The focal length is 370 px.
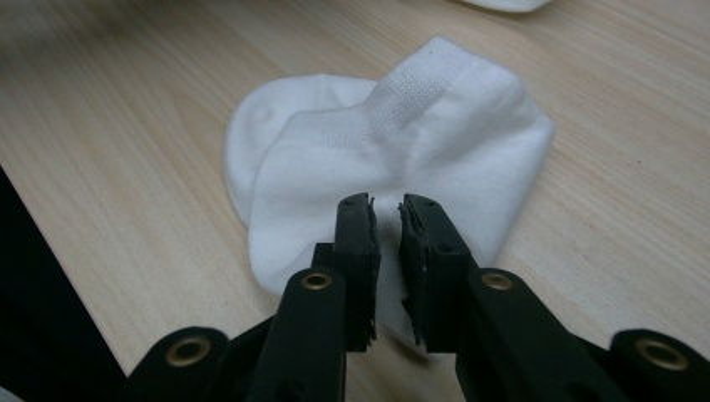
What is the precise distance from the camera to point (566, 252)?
4.41 inches

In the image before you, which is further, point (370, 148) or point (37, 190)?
point (37, 190)

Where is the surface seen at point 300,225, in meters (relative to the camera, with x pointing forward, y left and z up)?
(0.101, 0.015, -0.007)

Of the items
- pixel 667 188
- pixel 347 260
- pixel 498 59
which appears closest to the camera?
pixel 347 260

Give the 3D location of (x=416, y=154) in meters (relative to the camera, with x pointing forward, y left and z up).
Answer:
(0.100, -0.017, 0.013)

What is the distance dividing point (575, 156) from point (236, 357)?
12.3 cm

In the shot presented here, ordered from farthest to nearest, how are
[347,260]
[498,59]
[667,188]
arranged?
[498,59], [667,188], [347,260]

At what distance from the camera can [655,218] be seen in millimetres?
114

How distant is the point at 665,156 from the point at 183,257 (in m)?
0.166

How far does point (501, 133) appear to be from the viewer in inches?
3.84

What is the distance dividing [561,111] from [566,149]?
1.7 cm

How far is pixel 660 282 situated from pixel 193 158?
159 millimetres

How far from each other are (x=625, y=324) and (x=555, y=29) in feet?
0.381

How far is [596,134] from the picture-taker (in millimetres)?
128

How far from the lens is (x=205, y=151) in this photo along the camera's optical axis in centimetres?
13.7

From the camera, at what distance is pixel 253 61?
154 mm

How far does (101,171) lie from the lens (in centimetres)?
13.7

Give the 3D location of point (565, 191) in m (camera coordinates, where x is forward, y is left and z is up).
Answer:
(0.120, -0.070, 0.003)

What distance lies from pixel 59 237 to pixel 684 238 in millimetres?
206

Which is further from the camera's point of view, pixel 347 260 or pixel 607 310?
pixel 607 310

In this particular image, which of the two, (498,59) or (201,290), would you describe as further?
(498,59)

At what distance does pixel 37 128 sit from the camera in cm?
14.9

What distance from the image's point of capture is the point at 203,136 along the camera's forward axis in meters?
0.140
